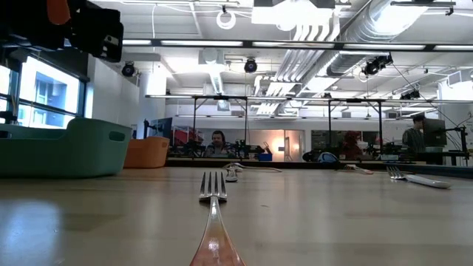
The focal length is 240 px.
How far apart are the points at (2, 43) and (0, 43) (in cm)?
0.2
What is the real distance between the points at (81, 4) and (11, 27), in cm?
6.9
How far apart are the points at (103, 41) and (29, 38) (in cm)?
8.2
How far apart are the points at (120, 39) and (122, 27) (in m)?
0.017
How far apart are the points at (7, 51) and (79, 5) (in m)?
0.247
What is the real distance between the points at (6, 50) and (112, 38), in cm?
17.8
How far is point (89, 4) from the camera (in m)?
0.274
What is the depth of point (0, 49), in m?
0.315
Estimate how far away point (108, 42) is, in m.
0.327
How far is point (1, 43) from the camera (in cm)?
28.1
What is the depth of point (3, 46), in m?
0.295
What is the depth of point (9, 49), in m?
0.352
